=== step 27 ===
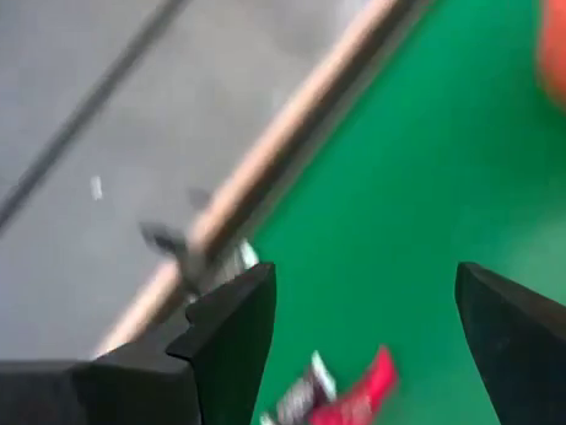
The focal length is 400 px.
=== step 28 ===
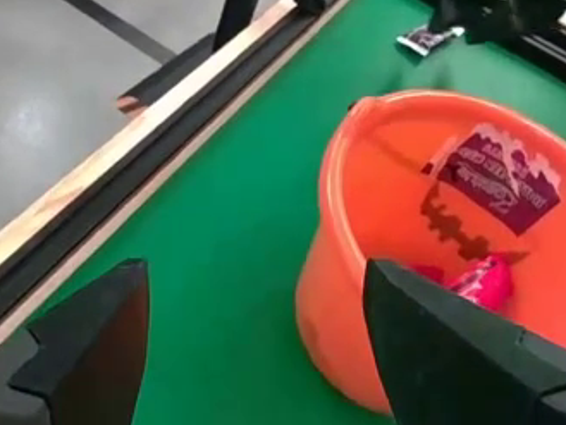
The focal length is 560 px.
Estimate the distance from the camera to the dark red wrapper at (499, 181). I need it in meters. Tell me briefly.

Depth: 0.32 metres.

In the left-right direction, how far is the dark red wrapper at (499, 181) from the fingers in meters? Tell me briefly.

Should be 0.15 metres to the right.

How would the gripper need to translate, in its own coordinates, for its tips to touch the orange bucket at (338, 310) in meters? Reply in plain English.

Roughly 0.05 metres to the right, 0.08 metres down and 0.12 metres forward.

